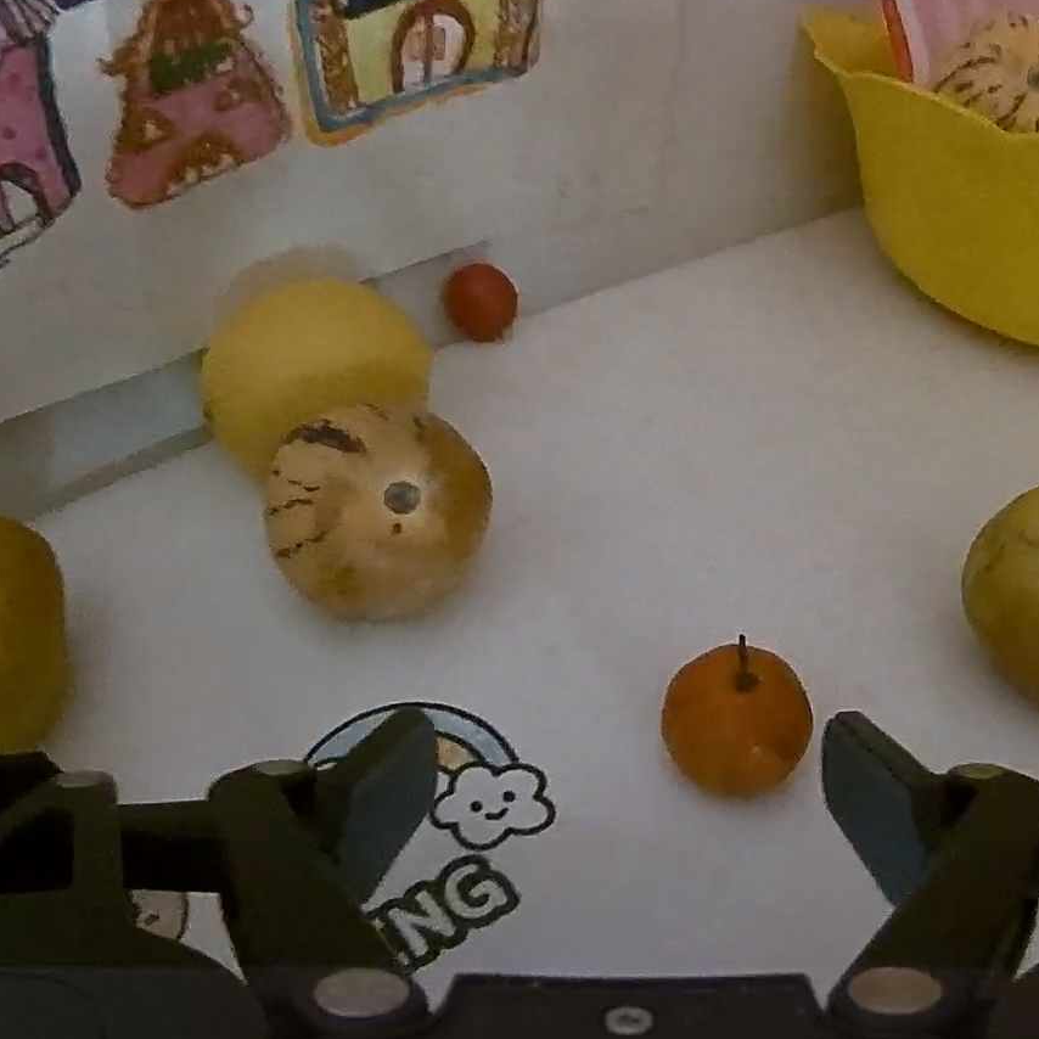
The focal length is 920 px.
If a robot cleared objects in order of distance from the camera, farthest first, would the small red fruit located at [481, 301] be cleared before the small orange fruit located at [739, 720]?
Answer: Yes
Turn the image a quarter turn counterclockwise. Which of the small red fruit located at [481, 301] or the small orange fruit located at [739, 720] would then be further left?
Answer: The small red fruit
In a nearest-first ordering of the small red fruit located at [481, 301] and the small orange fruit located at [739, 720] by distance from the camera, would placing the small orange fruit located at [739, 720] first be wrong or correct?
Answer: Correct
Suppose the image is rotated 180 degrees. Which of the small red fruit located at [481, 301] or the small orange fruit located at [739, 720] would end up nearer the top edge?
Answer: The small orange fruit
If a laser dot intended for the small orange fruit located at [739, 720] fell on the small red fruit located at [481, 301], would the dot be off to the left or right of where it should be?
Answer: Left
